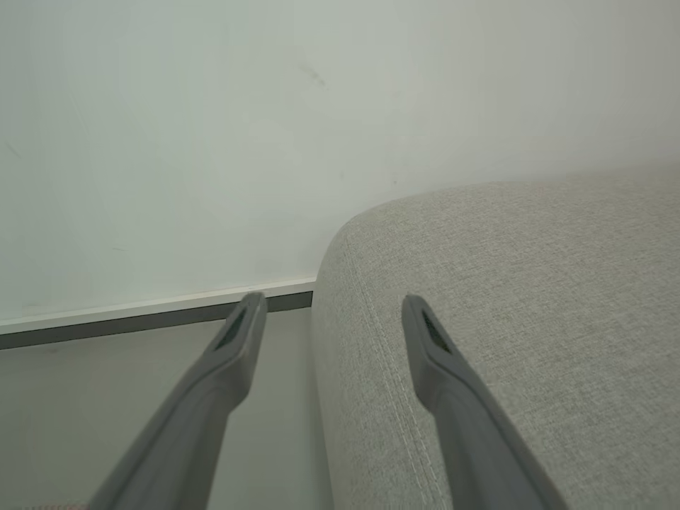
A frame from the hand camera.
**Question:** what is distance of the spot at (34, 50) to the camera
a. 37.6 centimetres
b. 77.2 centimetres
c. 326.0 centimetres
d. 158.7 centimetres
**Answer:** a. 37.6 centimetres

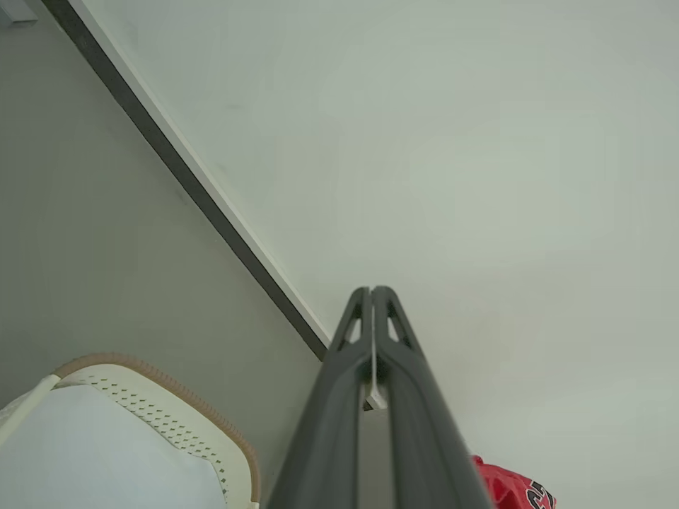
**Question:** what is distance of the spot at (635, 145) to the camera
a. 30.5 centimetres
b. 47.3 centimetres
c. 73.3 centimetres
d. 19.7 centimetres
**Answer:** b. 47.3 centimetres

